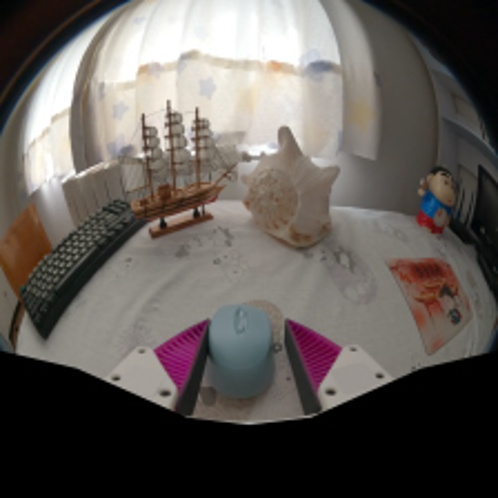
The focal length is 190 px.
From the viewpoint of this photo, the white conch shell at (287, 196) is 30.5cm away.
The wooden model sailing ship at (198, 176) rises 19.8cm from the table.
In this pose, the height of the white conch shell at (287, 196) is 15.6cm.
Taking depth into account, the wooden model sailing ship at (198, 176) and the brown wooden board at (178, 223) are 9.5cm apart.
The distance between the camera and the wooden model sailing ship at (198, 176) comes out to 32.7cm.
